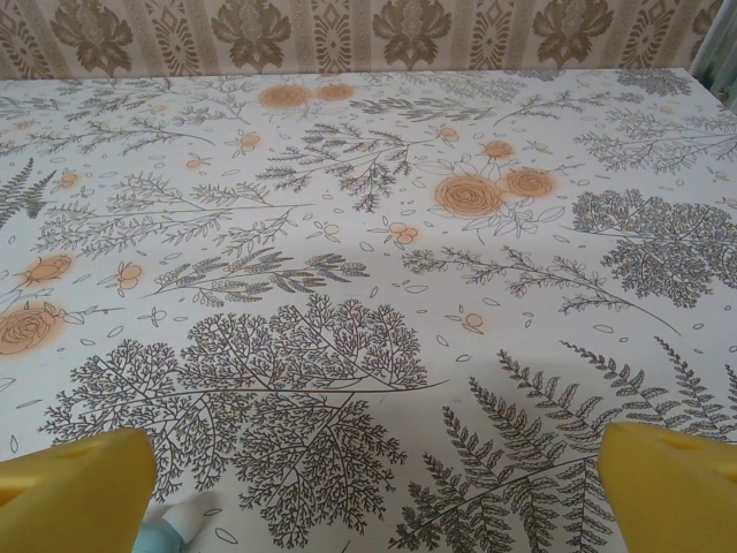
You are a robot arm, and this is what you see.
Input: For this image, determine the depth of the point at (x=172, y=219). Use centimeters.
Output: Depth: 26.0 centimeters.
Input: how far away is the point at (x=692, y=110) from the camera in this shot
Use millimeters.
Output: The camera is 337 millimeters from the point at (x=692, y=110).
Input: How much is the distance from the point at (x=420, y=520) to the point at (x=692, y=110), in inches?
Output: It's about 14.2 inches.
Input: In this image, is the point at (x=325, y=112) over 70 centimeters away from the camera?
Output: no
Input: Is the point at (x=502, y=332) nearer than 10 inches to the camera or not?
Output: yes
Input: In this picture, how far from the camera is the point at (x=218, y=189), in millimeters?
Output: It's 278 millimeters away.
